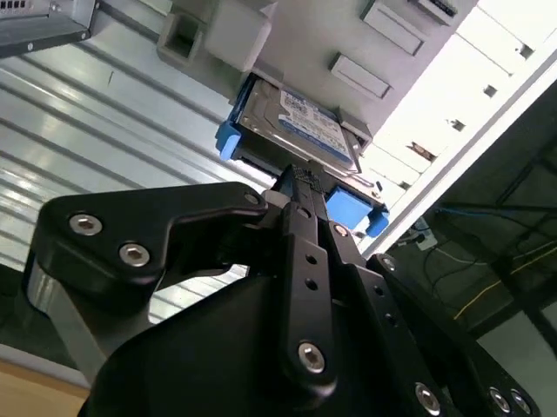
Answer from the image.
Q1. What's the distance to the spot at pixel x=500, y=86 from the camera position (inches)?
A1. 12.6 inches

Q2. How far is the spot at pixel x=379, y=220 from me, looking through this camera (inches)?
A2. 8.3 inches

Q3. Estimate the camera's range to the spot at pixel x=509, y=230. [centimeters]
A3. 133.8 centimeters

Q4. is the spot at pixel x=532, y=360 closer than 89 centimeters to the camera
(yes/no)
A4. No

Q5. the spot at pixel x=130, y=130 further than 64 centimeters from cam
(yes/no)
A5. No

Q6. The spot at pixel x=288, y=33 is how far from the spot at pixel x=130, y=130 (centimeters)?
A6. 18.9 centimeters

